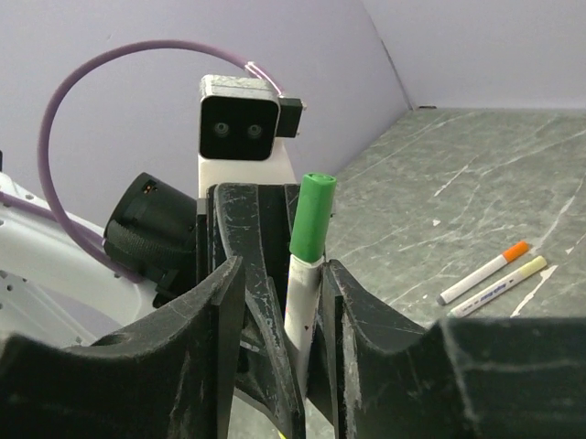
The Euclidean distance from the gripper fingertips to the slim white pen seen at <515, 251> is 16 inches.
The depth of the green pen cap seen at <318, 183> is 5 inches.
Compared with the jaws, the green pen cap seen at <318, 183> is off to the right.
